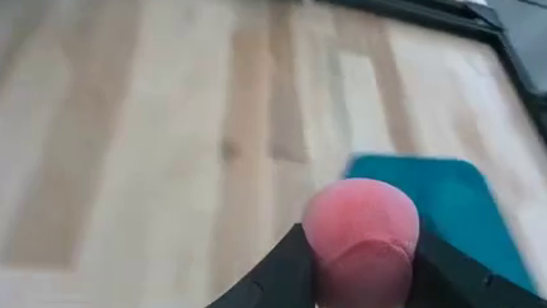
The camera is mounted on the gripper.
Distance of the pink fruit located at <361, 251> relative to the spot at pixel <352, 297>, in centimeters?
1.1 centimeters
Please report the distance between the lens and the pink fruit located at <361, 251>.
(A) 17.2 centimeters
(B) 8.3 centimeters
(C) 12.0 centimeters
(B)
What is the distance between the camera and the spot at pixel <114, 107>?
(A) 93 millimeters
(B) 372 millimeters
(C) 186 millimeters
(B)
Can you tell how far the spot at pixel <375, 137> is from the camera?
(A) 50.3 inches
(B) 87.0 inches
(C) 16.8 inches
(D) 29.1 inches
(C)
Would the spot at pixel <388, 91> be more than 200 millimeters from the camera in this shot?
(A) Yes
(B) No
(A)
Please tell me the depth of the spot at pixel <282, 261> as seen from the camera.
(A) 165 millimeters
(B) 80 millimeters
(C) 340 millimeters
(B)
